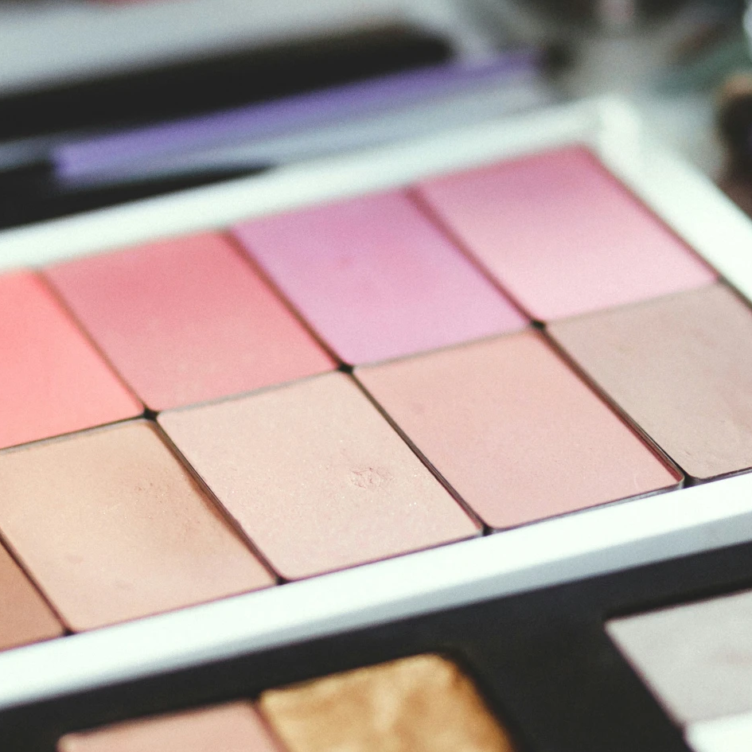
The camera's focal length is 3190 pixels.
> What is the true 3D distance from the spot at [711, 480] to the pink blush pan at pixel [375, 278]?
5.9 cm.
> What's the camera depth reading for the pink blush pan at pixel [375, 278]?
39.4 cm.
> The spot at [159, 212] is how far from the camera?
40.4 cm.
